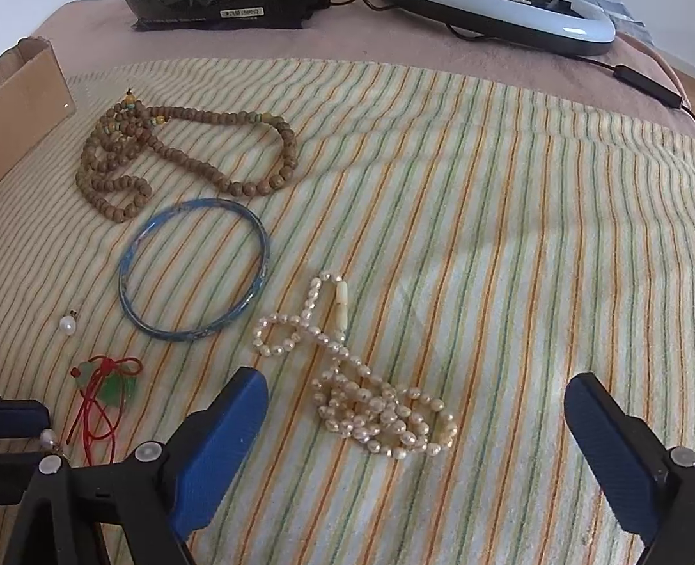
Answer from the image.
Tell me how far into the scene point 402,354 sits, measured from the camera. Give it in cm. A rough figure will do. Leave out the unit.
13
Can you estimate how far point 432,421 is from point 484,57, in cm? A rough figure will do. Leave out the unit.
26
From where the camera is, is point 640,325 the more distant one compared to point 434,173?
No.
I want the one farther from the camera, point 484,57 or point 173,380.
point 484,57
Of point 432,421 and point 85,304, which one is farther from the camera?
point 85,304
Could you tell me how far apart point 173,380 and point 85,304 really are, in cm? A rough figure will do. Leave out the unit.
6
